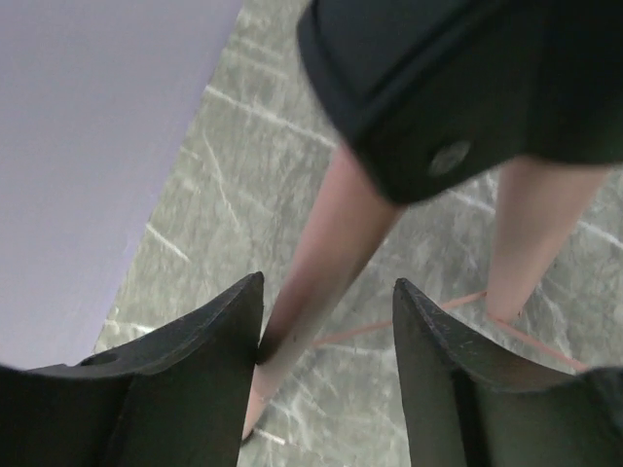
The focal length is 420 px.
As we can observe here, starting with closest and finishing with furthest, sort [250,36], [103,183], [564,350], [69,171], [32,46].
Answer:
[564,350]
[32,46]
[69,171]
[103,183]
[250,36]

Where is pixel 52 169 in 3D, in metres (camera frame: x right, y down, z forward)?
(-0.194, -0.048, 0.330)

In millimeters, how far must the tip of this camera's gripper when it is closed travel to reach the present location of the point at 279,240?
200

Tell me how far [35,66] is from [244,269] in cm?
20.4

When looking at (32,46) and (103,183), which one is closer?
(32,46)

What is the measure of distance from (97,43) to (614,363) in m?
0.427

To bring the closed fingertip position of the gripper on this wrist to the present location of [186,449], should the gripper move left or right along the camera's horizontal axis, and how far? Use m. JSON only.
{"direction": "left", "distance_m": 0.030}

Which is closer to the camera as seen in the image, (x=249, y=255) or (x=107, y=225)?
(x=249, y=255)

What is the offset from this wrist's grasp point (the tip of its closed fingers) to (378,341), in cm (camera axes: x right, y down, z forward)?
(4.1, 5.7, 14.3)

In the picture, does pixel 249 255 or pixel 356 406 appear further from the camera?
pixel 249 255

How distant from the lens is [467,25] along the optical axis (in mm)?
65

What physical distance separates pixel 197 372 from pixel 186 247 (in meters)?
0.305

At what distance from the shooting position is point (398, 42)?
70 mm

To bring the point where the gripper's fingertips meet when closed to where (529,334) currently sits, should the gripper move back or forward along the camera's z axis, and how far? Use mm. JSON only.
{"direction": "forward", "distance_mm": 109}

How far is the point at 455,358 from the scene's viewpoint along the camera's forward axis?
76 millimetres

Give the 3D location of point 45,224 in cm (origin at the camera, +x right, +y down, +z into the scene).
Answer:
(-20.2, -0.7, 33.5)

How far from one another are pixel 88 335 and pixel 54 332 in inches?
1.10

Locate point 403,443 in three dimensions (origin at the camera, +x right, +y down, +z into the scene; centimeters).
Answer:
(6.0, 13.6, 26.6)

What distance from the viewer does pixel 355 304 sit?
1.004ft

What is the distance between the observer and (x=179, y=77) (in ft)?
1.355

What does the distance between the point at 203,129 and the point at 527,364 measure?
0.389m

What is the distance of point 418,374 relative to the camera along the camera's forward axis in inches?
3.87

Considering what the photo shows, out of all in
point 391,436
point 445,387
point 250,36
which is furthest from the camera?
point 250,36

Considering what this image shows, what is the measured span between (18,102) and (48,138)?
0.097 feet

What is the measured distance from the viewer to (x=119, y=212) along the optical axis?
387 millimetres

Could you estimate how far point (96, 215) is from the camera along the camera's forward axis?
370 mm

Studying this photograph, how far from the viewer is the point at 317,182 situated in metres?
0.350
